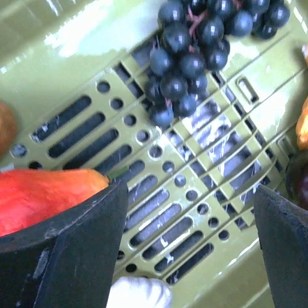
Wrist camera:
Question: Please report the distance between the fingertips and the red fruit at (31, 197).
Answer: ~9.2 cm

